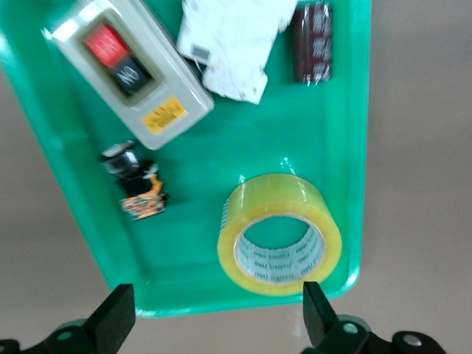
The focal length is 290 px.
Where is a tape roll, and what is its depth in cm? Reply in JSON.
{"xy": [276, 272], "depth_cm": 28.5}
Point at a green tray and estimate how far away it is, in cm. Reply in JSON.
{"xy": [305, 132], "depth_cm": 25.3}
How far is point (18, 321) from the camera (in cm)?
36.7
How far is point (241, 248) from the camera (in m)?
0.278
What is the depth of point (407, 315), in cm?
36.3
